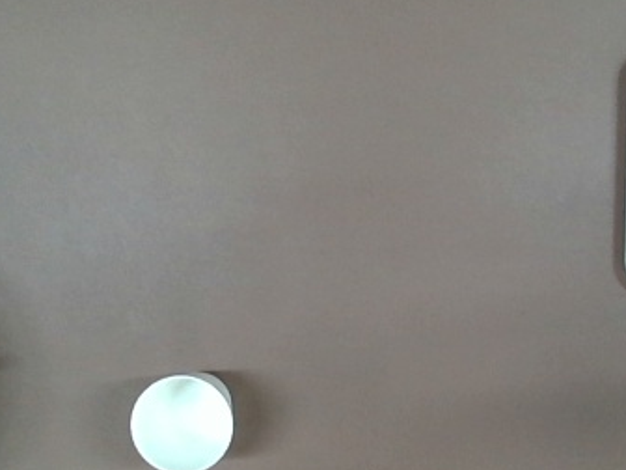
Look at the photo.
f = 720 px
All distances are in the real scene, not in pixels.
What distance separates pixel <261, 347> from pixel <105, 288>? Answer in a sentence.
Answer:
I'd say 142 mm.
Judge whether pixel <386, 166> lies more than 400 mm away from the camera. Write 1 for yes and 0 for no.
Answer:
1
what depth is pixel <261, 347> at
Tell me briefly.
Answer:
Roughly 630 mm.
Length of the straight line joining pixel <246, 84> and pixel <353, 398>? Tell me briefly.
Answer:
284 mm or so.
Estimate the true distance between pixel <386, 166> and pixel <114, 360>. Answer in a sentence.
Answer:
They're about 289 mm apart.
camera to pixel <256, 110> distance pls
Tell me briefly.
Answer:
636 mm.
